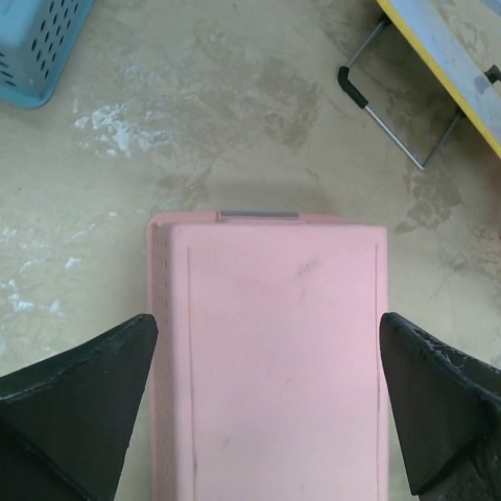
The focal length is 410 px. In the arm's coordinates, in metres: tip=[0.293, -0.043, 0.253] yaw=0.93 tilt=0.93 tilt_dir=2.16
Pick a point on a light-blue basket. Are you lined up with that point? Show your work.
Light-blue basket: pixel (10, 46)
Where the gripper would land, going straight down: (184, 294)
Offset right in the picture ≈ -0.108 m
Offset up in the picture ≈ 0.156 m
Picture right, in the arm's axes = (cos(yaw), sin(yaw)) = (cos(0.93), sin(0.93)) = (0.598, 0.802)
Picture up, in the arm's axes = (-sin(yaw), cos(yaw)) = (-0.802, 0.598)
Move = offset right * picture right + offset up * picture up = -0.108 * (0.598, 0.802) + 0.156 * (-0.802, 0.598) = (-0.190, 0.007) m
Goal = tip + move = (0.293, -0.043) + (-0.190, 0.007) = (0.103, -0.036) m
Distance to move = sqrt((-0.190)^2 + 0.007^2) = 0.190 m
Lined up (within 0.02 m)? 0.190 >= 0.02, so no
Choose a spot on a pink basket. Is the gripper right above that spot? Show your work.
Pink basket: pixel (268, 397)
Where the gripper would land, going straight down: (184, 294)
Offset right in the picture ≈ 0.067 m
Offset up in the picture ≈ -0.083 m
Picture right, in the arm's axes = (cos(yaw), sin(yaw)) = (cos(0.93), sin(0.93)) = (0.598, 0.802)
Picture up, in the arm's axes = (-sin(yaw), cos(yaw)) = (-0.802, 0.598)
Move = offset right * picture right + offset up * picture up = 0.067 * (0.598, 0.802) + (-0.083) * (-0.802, 0.598) = (0.107, 0.004) m
Goal = tip + move = (0.293, -0.043) + (0.107, 0.004) = (0.400, -0.039) m
Distance to move = sqrt(0.107^2 + 0.004^2) = 0.107 m
Lined up (within 0.02 m)? 0.107 >= 0.02, so no
